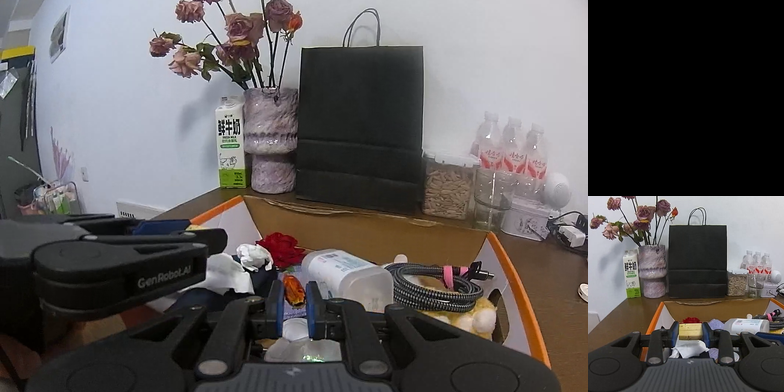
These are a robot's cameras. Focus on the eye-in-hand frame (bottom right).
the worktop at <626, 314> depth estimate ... 41 centimeters.
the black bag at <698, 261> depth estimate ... 52 centimeters.
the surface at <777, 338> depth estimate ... 11 centimeters.
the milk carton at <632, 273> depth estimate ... 55 centimeters.
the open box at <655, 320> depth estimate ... 23 centimeters.
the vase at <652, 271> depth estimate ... 52 centimeters.
